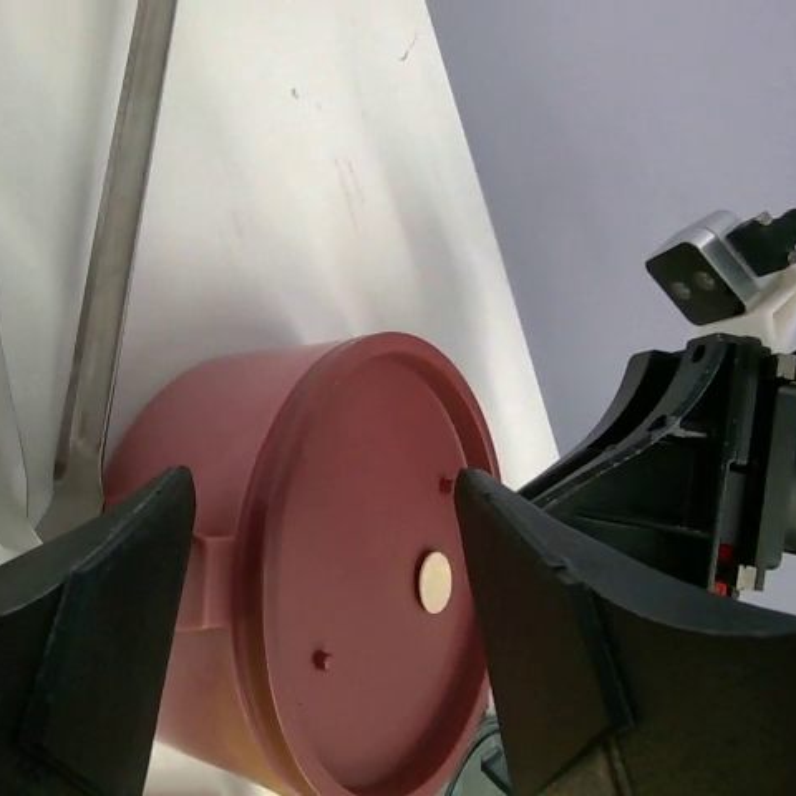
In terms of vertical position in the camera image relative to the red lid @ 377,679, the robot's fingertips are further up.
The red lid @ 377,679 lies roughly 79 mm from the fingertips.
